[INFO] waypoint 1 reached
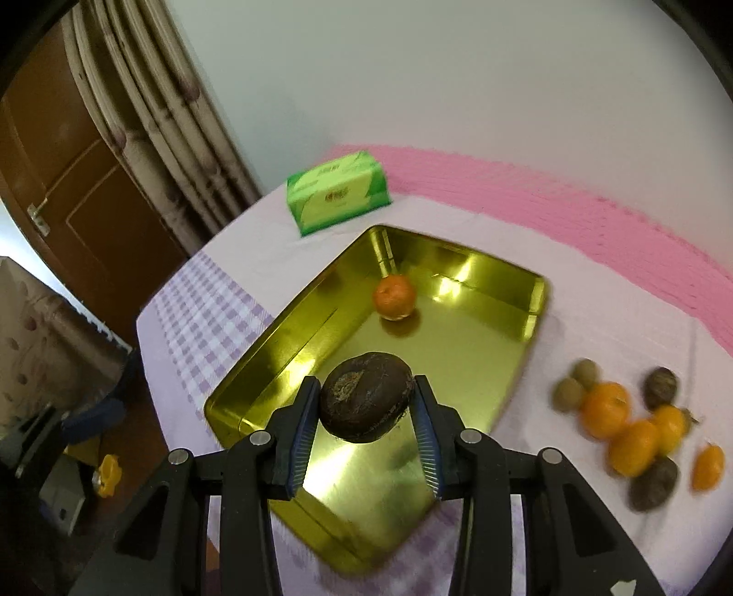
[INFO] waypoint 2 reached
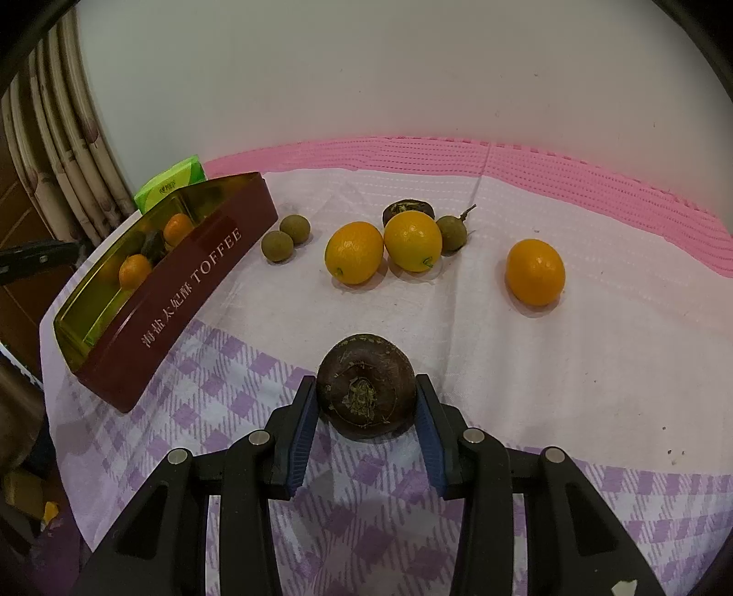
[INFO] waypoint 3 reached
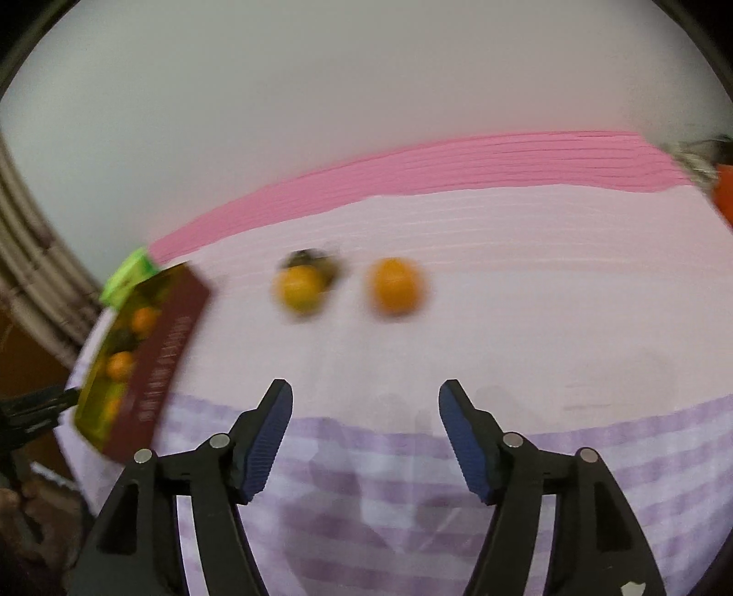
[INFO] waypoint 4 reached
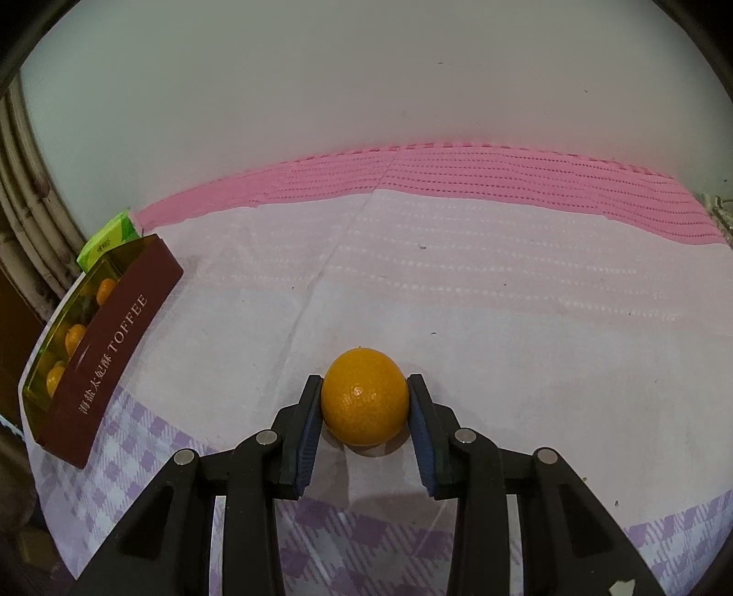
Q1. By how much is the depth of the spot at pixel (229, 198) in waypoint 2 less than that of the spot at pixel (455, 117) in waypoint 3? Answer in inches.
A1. 5.2 inches

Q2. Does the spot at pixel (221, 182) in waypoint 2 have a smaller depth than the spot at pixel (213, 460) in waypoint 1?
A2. no

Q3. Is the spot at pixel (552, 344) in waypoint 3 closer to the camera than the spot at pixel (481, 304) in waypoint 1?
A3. yes

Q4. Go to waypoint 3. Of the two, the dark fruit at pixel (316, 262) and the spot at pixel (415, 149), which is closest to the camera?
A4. the dark fruit at pixel (316, 262)

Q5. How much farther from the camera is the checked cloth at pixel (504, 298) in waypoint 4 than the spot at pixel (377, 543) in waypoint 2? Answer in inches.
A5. 2.7 inches

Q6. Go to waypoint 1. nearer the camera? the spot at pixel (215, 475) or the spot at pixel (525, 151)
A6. the spot at pixel (215, 475)

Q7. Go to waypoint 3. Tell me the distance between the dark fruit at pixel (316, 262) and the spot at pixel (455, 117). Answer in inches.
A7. 12.5 inches

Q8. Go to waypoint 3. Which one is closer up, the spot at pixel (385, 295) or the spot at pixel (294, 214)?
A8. the spot at pixel (385, 295)

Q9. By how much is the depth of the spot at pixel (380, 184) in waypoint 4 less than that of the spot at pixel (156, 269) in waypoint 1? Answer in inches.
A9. 29.4 inches

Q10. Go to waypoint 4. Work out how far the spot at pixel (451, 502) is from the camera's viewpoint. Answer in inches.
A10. 3.6 inches

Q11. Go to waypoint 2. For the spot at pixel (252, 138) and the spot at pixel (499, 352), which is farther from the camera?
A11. the spot at pixel (252, 138)

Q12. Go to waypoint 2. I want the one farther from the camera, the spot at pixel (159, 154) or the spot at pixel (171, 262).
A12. the spot at pixel (159, 154)

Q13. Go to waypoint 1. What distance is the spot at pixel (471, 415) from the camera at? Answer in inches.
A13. 7.1 inches

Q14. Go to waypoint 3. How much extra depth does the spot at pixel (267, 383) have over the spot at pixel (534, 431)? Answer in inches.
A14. 3.0 inches

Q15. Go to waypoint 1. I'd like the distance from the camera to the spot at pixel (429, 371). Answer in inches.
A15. 8.3 inches

